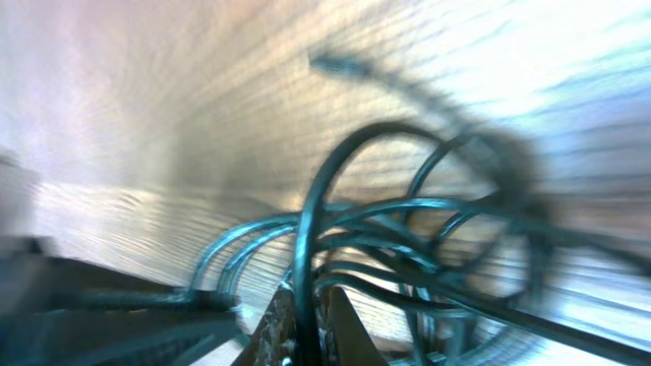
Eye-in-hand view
Point 81,48 and point 55,190: which is further from the camera?
(a) point 55,190
(b) point 81,48
Answer:
a
What distance is point 354,206 from the camera at?
(a) 17 cm
(b) 9 cm
Answer:
a
Measured from the camera, is point 274,196 farther than point 130,175?
(a) Yes
(b) No
Answer:
b
Check: point 280,324 nearer than 17 cm to camera?
(a) Yes
(b) No
Answer:
a
How far would I have to move to get from point 274,196 to point 354,206 in a straight line?
(a) 4 cm
(b) 6 cm
(c) 14 cm
(d) 9 cm
Answer:
b
From the camera, how far is point 605,347?
(a) 19 cm
(b) 11 cm
(c) 34 cm
Answer:
b
